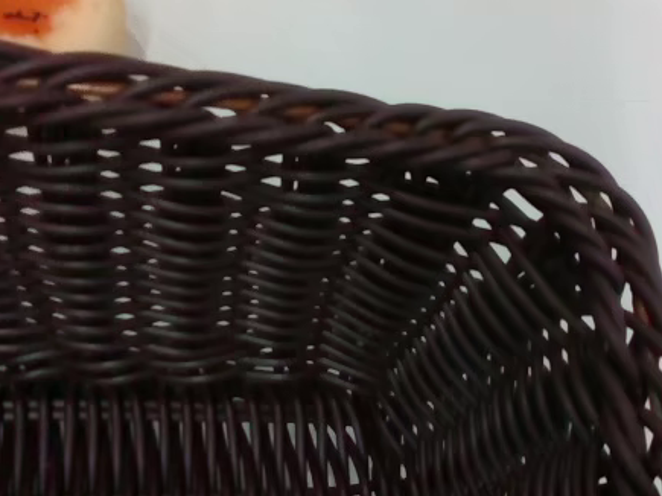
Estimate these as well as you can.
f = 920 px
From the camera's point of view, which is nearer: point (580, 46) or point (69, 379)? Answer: point (69, 379)
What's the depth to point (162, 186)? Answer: approximately 22.2 centimetres
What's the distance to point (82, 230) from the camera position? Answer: approximately 23.3 centimetres
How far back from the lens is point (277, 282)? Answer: approximately 25.9 centimetres
